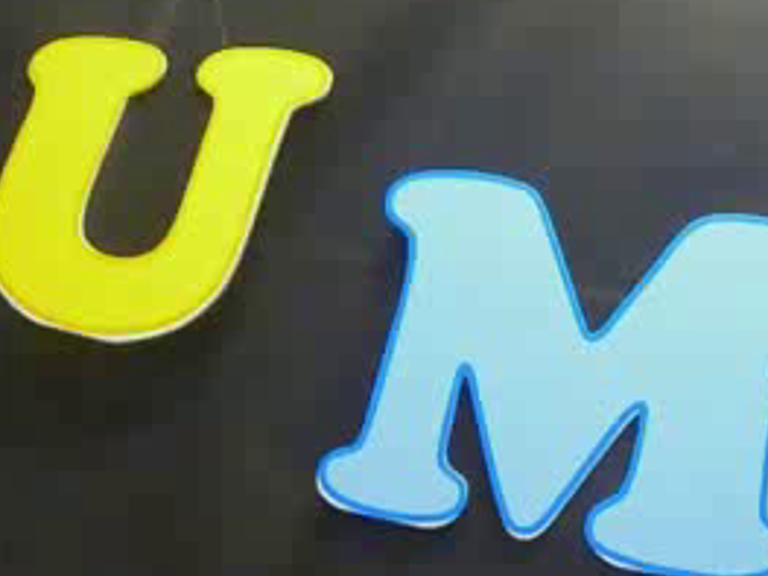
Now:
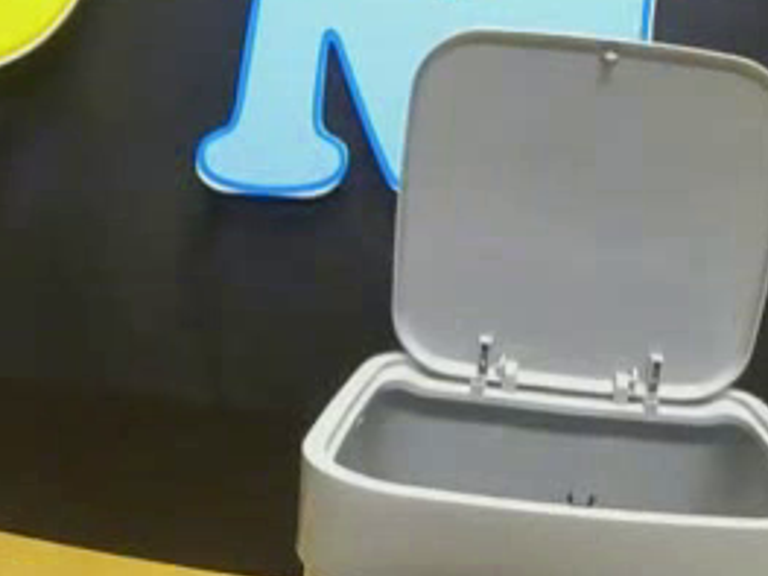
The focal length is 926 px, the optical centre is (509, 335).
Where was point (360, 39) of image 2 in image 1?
[493, 378]
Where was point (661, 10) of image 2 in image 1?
out of view
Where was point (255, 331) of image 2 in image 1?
out of view
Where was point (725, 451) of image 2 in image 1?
out of view
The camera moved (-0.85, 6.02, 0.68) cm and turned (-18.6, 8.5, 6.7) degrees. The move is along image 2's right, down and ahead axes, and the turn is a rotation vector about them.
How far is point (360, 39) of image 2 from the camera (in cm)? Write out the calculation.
Match in image 1: (493, 378)
Lens distortion: too large to triangulate
Estimated depth ≈ 60.3 cm
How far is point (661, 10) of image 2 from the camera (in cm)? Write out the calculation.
Match in image 1: out of view, so can't triangulate
Estimated depth ≈ 61.1 cm
